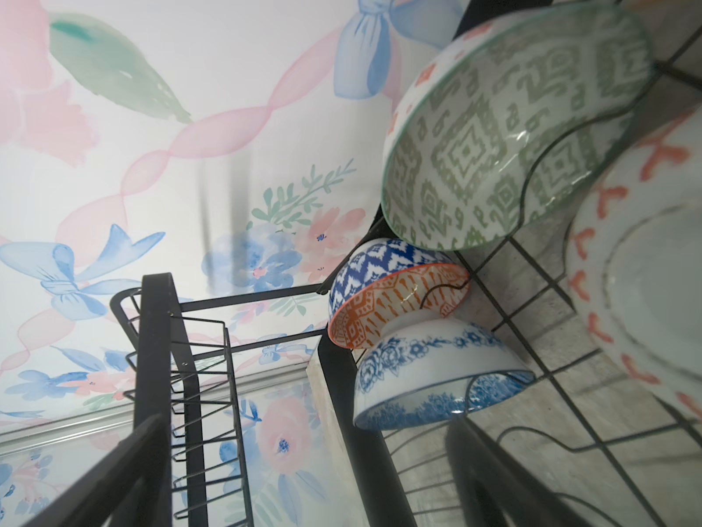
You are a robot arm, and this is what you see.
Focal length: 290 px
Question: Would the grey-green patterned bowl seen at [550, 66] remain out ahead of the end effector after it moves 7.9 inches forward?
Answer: no

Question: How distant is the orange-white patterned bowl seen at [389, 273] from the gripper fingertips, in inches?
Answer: 4.9 inches

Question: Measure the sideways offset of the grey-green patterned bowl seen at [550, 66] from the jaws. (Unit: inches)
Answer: 4.9 inches right

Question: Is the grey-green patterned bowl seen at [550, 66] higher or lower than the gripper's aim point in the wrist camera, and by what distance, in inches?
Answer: 4.1 inches up

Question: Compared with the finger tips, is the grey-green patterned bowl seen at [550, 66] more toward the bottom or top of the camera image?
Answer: top

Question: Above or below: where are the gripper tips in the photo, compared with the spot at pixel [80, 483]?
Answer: above

